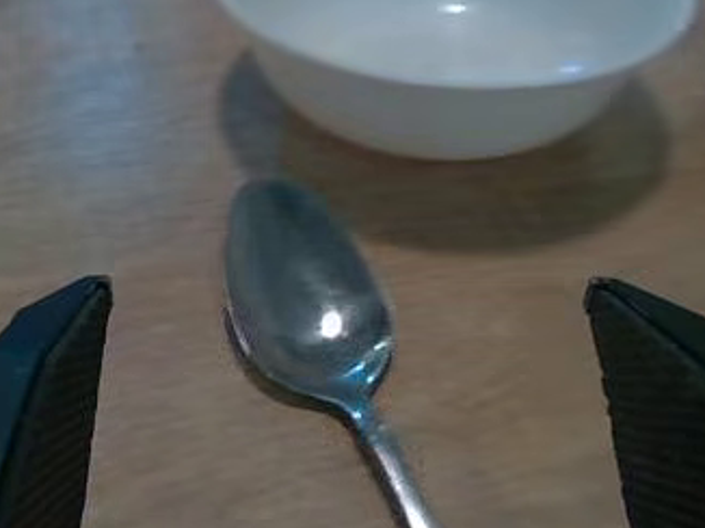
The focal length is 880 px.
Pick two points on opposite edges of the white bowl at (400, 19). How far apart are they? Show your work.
True size ≈ 13.5 cm
Opposite edges: (230, 19), (695, 19)
Size in pixels = 695 - 230 = 465 px
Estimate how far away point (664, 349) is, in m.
0.085
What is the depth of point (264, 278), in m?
0.210
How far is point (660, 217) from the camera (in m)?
0.242
